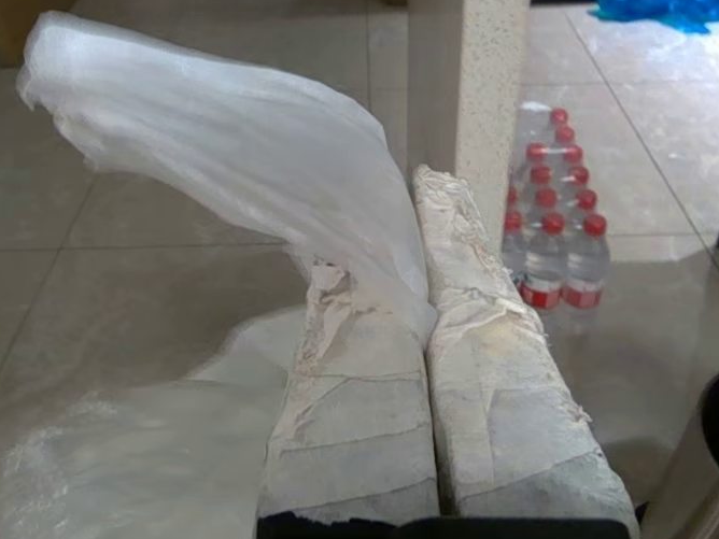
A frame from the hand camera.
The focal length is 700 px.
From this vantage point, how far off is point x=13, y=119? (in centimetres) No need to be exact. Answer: 172 cm, roughly.
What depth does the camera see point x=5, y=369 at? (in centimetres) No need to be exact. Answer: I'd estimate 111 cm.
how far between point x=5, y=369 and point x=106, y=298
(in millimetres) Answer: Close to 201 mm.
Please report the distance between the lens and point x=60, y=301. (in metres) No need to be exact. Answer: 1.23 m.
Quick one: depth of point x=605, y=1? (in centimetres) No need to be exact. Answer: About 208 cm.
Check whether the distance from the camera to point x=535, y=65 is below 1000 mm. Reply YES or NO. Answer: NO
